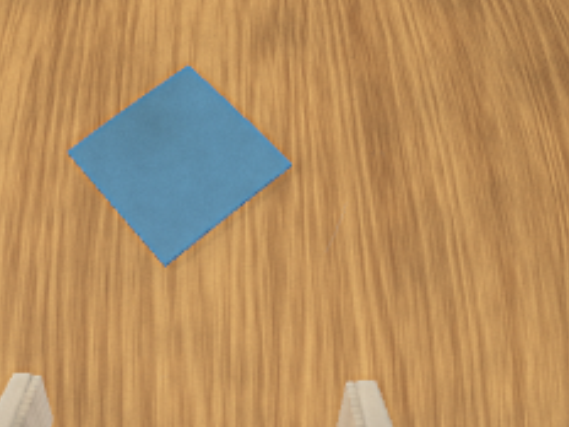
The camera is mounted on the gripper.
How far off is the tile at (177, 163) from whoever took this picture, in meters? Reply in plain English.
The tile at (177, 163) lies at roughly 0.260 meters from the camera.
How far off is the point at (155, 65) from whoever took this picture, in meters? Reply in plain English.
The point at (155, 65) lies at roughly 0.285 meters from the camera.
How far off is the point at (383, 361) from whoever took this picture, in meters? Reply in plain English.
The point at (383, 361) lies at roughly 0.239 meters from the camera.
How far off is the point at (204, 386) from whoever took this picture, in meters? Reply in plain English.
The point at (204, 386) lies at roughly 0.226 meters from the camera.
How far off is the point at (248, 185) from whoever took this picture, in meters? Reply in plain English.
The point at (248, 185) lies at roughly 0.259 meters from the camera.
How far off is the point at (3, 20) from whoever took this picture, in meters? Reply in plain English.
The point at (3, 20) lies at roughly 0.291 meters from the camera.
